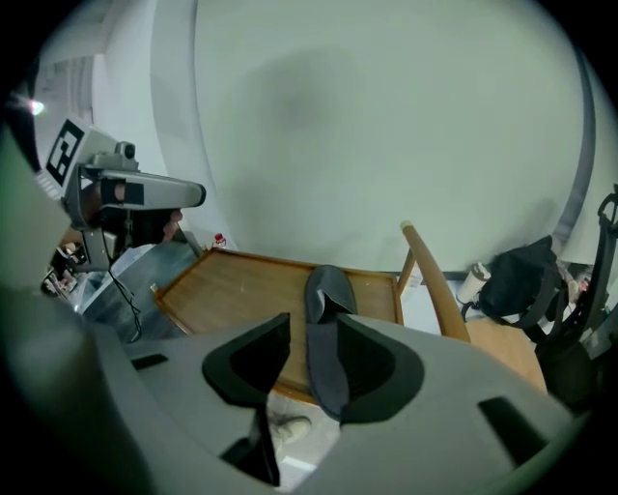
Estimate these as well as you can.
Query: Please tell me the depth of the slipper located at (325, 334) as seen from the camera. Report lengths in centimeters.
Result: 23.3 cm from the camera.
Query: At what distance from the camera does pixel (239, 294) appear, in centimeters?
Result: It's about 35.1 cm away.
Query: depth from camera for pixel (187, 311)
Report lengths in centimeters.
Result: That's 29.8 cm.
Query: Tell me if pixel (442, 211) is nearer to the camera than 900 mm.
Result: yes
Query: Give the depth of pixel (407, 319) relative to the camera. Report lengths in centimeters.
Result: Pixel (407, 319) sits about 46.5 cm away.
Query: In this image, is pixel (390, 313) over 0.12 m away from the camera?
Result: yes
